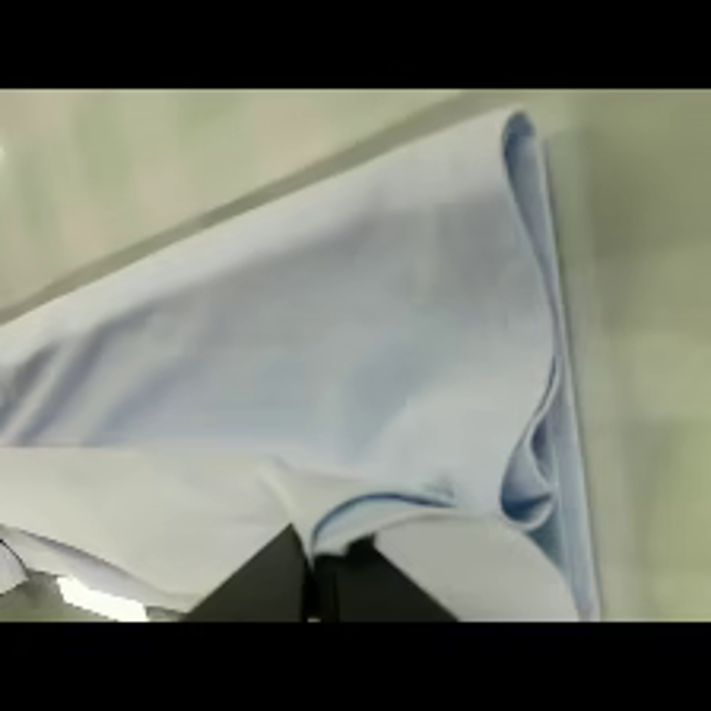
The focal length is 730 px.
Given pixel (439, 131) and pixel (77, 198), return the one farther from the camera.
Pixel (77, 198).
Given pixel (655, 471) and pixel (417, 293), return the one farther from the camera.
Pixel (417, 293).
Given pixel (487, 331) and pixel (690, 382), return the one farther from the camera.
Pixel (487, 331).
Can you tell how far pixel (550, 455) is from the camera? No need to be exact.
21 centimetres.
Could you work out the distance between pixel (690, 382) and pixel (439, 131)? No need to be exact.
10 centimetres.
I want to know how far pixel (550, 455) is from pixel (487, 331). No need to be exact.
4 centimetres.
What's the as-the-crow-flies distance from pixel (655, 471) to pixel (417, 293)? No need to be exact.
9 centimetres.
